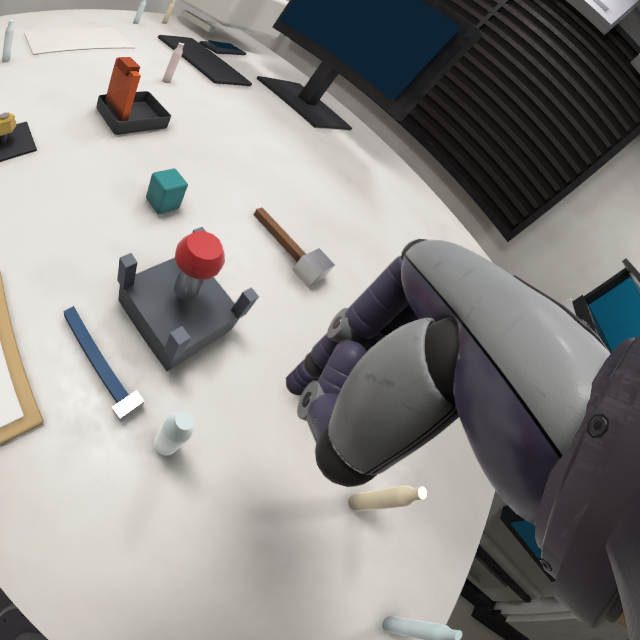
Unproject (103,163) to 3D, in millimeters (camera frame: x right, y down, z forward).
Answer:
(-399, -289, 466)

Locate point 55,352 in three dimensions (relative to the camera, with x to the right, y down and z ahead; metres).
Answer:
(-0.316, 0.039, 0.302)

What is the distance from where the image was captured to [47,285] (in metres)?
0.33

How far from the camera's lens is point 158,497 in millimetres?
297

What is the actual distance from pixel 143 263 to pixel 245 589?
458 mm

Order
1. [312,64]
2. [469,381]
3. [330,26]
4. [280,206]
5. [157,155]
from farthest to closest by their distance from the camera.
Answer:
[312,64] > [330,26] > [280,206] > [157,155] > [469,381]

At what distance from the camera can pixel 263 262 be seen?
0.57m

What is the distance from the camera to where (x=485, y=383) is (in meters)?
0.06

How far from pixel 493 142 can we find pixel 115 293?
247.1 centimetres

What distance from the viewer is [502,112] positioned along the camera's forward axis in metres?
1.74

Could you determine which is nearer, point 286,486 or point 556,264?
point 286,486

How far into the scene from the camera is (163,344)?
1.145 feet

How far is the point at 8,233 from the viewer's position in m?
0.31

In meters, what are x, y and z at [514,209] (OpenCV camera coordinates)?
(1.429, -0.812, 2.026)

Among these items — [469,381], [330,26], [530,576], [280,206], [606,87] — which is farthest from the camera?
[606,87]

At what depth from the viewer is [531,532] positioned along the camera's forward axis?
82.8 centimetres

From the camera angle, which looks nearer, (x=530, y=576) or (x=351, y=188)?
(x=351, y=188)

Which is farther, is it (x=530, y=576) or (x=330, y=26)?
(x=530, y=576)

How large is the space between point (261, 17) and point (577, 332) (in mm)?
1725

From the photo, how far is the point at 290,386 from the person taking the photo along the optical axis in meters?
0.18

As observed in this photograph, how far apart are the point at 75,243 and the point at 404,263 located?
0.47m

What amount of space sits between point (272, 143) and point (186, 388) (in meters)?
0.72

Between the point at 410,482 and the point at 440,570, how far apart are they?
185mm
